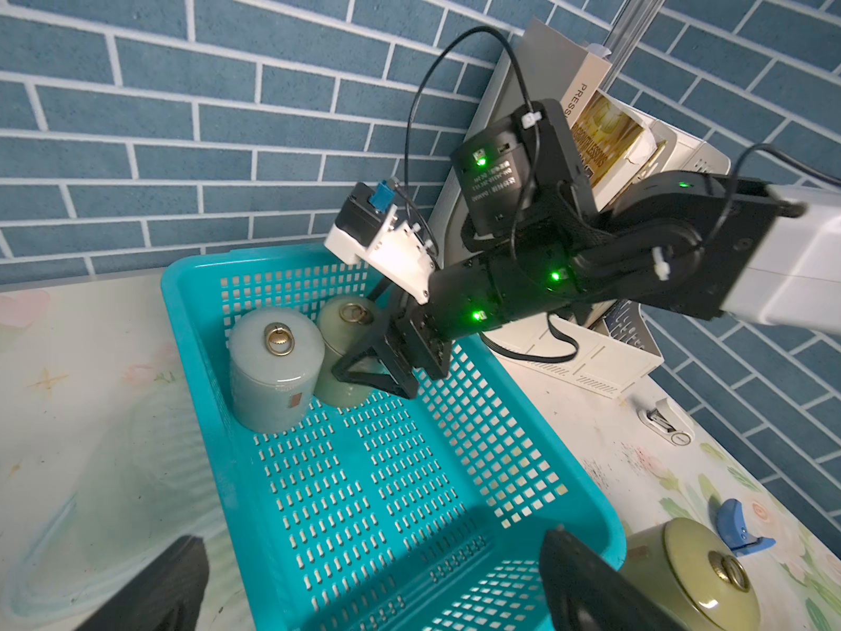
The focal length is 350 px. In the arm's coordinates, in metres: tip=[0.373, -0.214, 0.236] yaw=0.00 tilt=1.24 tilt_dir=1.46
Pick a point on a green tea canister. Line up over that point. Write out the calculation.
Green tea canister: pixel (344, 333)
Going straight down, the gripper lands: below the picture
Offset right in the picture ≈ 0.015 m
Offset up in the picture ≈ 0.199 m
Picture right, in the arm's axes = (cos(yaw), sin(yaw)) = (cos(0.00), sin(0.00)) = (1.000, 0.000)
Picture up, in the arm's axes = (-sin(yaw), cos(yaw)) = (0.000, 1.000)
Move = offset right · picture right + offset up · picture up = 0.015 · (1.000, 0.000) + 0.199 · (0.000, 1.000) = (0.015, 0.199) m
Target = tip + move = (0.373, -0.214) + (0.015, 0.199) = (0.388, -0.015) m
Distance to move = √(0.015² + 0.199²) = 0.200 m
Already lined up (within 0.02 m)? 0.200 ≥ 0.02, so no
